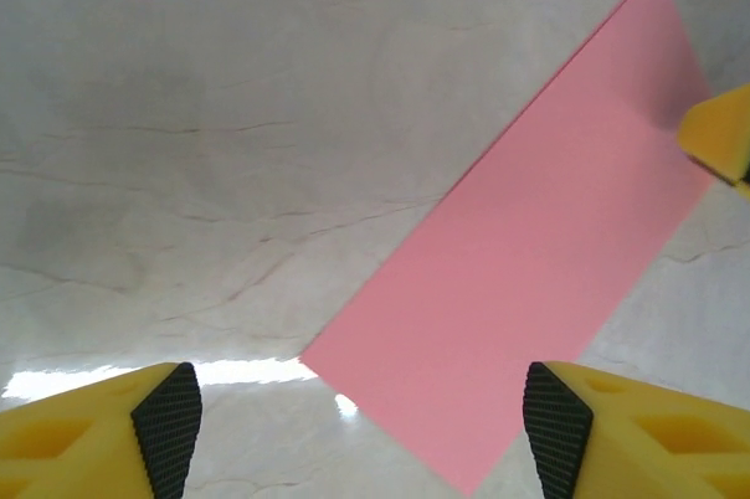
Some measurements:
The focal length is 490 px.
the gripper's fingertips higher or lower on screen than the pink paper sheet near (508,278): lower
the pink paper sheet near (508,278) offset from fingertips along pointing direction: 8 cm
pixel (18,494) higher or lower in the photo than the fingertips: lower
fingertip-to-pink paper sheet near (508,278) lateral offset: right by 5 cm
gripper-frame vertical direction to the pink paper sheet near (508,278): down
